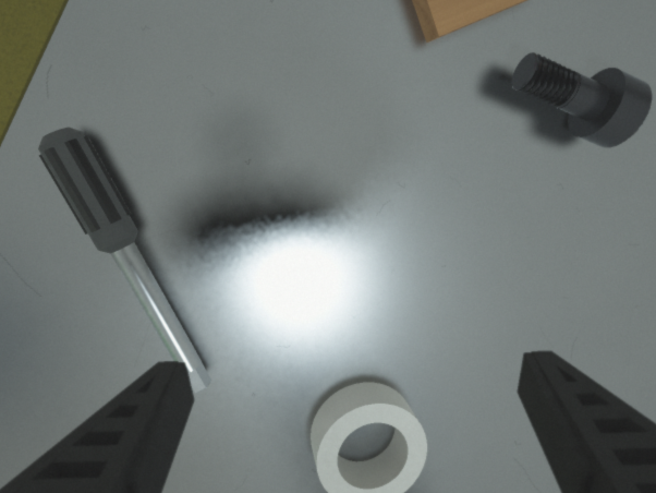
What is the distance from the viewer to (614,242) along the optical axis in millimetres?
234

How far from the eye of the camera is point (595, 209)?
0.228m

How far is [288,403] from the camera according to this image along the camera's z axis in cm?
22.1

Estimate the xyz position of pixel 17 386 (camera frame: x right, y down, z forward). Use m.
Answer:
(-0.125, 0.056, 0.199)

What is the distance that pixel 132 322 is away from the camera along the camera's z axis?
20.2cm

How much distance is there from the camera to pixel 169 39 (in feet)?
0.595

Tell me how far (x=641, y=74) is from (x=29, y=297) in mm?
281

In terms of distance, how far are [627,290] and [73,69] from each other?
26.7 cm

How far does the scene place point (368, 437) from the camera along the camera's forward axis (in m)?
0.232

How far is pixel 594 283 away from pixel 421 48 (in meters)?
0.142

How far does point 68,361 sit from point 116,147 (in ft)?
0.292

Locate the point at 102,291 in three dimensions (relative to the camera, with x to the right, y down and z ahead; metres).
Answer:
(-0.090, 0.018, 0.197)

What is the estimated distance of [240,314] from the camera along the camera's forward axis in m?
0.209

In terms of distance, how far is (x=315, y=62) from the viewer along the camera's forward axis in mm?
192

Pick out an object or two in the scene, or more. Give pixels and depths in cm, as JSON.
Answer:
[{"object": "screwdriver", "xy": [114, 236], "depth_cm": 17.8}, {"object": "bolt", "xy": [587, 98], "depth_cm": 19.1}]
